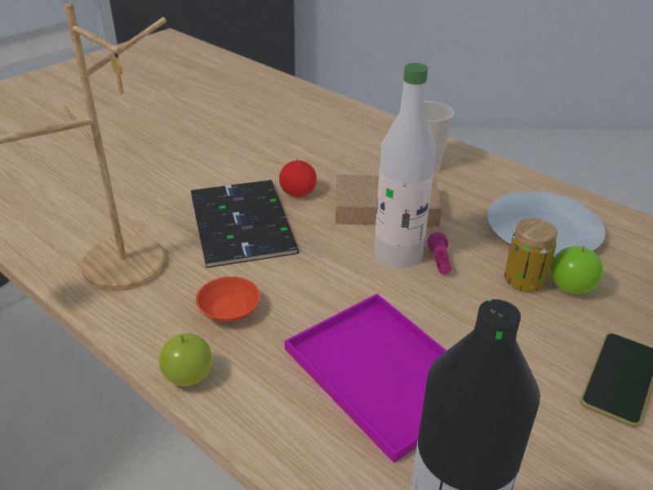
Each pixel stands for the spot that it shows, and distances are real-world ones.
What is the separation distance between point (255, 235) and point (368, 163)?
0.309 meters

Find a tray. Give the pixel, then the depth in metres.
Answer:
(371, 369), 0.852 metres

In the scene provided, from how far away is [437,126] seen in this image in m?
1.172

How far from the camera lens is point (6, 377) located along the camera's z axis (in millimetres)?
2055

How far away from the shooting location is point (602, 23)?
121.51 inches

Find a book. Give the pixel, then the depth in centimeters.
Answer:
[242,224], 109.0 centimeters

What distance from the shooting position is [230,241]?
1053 mm

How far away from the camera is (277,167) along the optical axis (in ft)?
4.104

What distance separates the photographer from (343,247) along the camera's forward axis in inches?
41.74

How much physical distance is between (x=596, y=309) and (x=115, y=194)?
0.798m

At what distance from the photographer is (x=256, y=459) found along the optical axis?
2.455 ft

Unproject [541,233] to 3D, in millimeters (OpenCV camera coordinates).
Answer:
(297, -15, 932)

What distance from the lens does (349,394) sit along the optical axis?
2.688 feet

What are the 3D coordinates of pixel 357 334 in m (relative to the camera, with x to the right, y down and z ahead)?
(0.042, 0.119, 0.902)

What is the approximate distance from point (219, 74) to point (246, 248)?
0.695 m

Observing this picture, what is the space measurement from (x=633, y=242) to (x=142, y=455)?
1.377 m

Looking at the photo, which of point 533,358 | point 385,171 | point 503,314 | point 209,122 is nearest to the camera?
point 503,314

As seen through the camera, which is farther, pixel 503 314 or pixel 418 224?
pixel 418 224

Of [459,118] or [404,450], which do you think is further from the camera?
[459,118]
